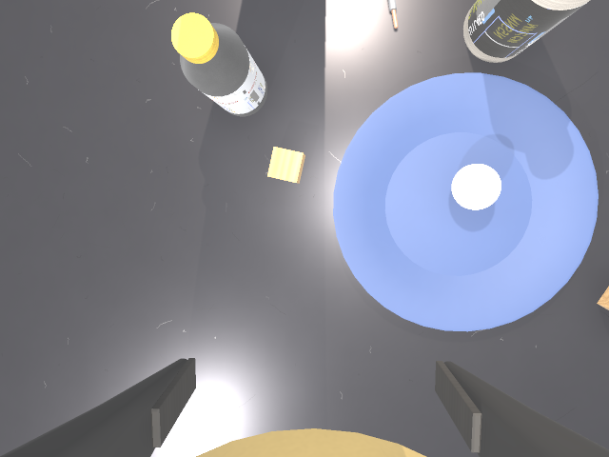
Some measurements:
**Vertically, in the tool's frame, how far is it from the tool tip's line to the block at (x=286, y=165)? Give it in cm.**
up: 8 cm

**Operator question: how far should I jog the arm left/right and up/down to center on the bottle at (x=219, y=64)? Give it in cm.**
left: 7 cm, up: 15 cm

**How much lateral travel brings the tool tip in line with the ball at (x=476, y=187)? Give it in cm.**
right: 15 cm

**Need depth of the plug at (x=393, y=10) from the camera. Give it in cm.**
approximately 41 cm

**From the fingertips, how would one move along the gripper's axes to arrive at the spot at pixel (x=338, y=380)? Give it in cm.**
right: 3 cm, down: 15 cm, forward: 31 cm

**In order to align with the plate at (x=449, y=242), should the arm translate left or right?**
right

**How far sideways must you move the gripper to be aligned with the plug at (x=393, y=10)? Give it in cm.**
right: 8 cm

